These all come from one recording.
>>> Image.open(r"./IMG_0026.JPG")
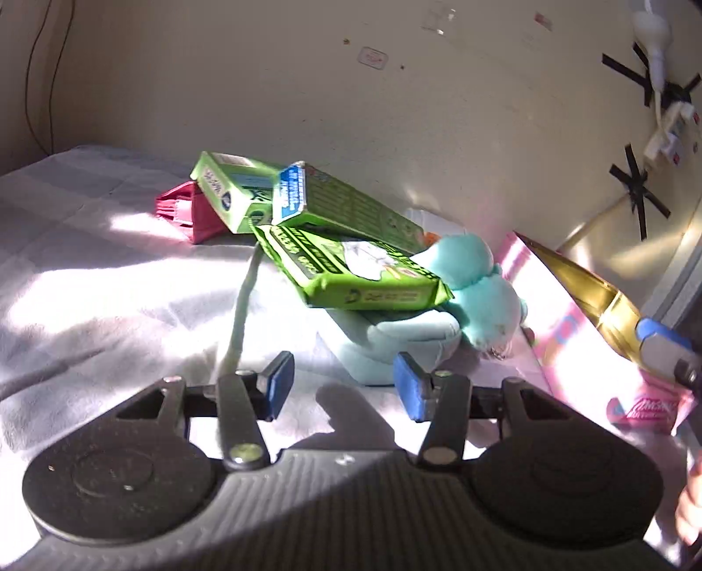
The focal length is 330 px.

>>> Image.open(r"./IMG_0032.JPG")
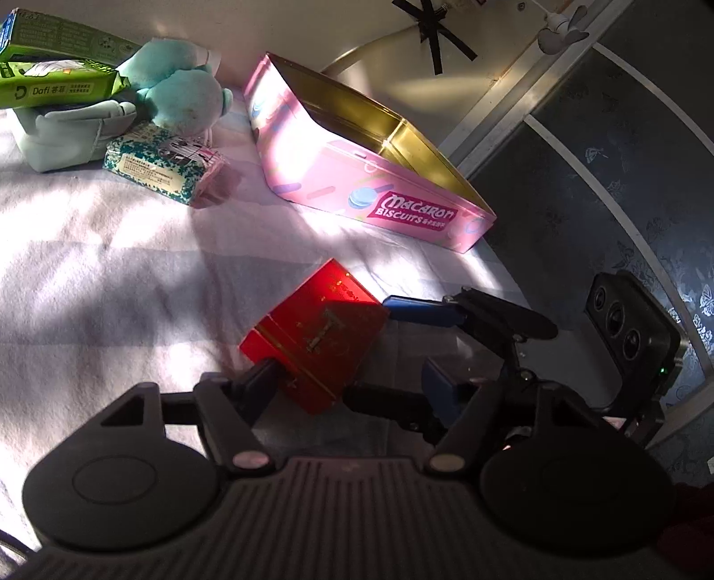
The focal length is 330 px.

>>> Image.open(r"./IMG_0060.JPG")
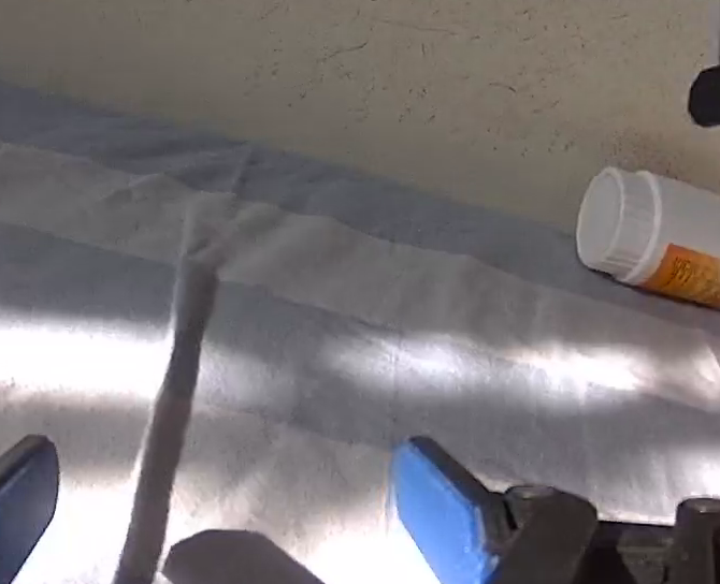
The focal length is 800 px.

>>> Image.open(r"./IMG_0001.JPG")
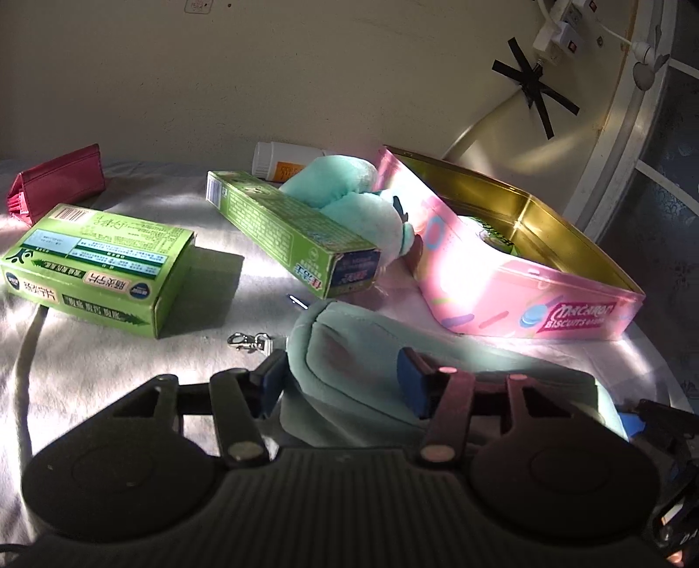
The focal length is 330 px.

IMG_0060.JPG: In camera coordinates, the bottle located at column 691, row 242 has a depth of 327 millimeters.
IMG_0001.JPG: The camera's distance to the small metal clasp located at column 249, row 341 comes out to 176 millimeters.
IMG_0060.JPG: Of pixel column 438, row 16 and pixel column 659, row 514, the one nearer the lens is pixel column 659, row 514.
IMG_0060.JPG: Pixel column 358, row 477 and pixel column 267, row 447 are 26 millimeters apart.
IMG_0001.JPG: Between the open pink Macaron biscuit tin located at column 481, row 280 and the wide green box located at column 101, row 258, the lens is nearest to the wide green box.
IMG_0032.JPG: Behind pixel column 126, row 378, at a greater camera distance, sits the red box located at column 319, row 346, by 52 millimeters.
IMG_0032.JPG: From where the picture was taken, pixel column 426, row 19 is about 419 millimeters away.
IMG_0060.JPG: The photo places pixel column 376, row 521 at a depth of 202 millimeters.
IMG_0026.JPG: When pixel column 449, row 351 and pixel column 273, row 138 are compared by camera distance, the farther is pixel column 273, row 138.
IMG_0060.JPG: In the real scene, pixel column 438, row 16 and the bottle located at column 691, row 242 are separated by 146 millimeters, point to point.
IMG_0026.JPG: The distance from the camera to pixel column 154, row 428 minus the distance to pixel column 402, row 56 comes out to -273 millimeters.
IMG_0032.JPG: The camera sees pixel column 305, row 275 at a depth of 227 millimeters.
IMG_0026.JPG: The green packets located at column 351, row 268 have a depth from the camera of 189 millimeters.
